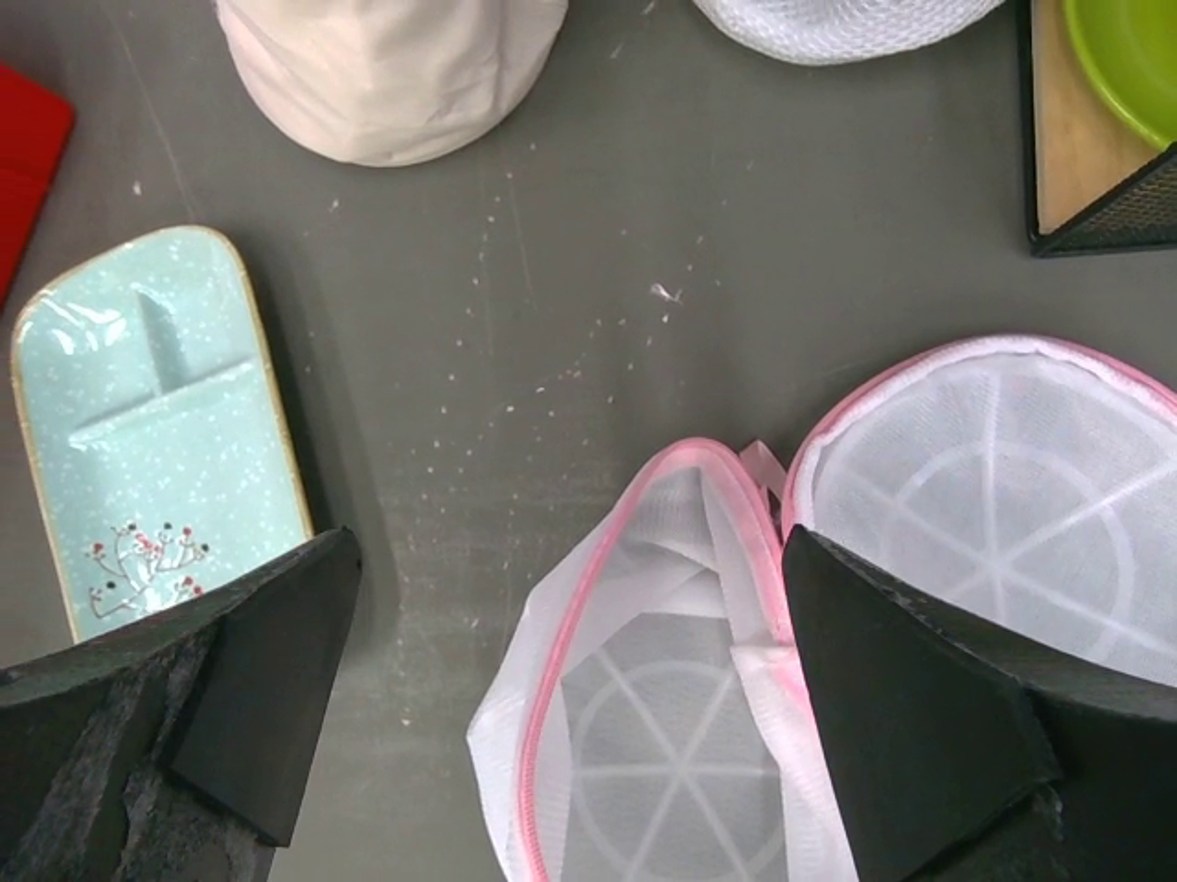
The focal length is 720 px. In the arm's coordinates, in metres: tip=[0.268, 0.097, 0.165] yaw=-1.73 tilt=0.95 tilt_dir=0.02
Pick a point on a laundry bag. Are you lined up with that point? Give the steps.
Laundry bag: at (648, 748)
Spot straight below the gripper: (655, 521)
Error right in the image ≈ -0.006 m
Error up in the image ≈ -0.094 m
Image right, in the arm's axes = (cos(yaw), sin(yaw)) = (cos(-1.73), sin(-1.73)) = (-0.159, -0.987)
Image up, in the arm's axes = (-sin(yaw), cos(yaw)) = (0.987, -0.159)
Move = error right × image right + error up × image up = -0.006 × (-0.159, -0.987) + (-0.094) × (0.987, -0.159) = (-0.092, 0.021) m
Goal = tip + move = (0.268, 0.097) + (-0.092, 0.021) = (0.176, 0.118) m
Length of the move = √((-0.092)² + 0.021²) = 0.094 m
Lined up (within 0.02 m)? 0.094 ≥ 0.02, so no
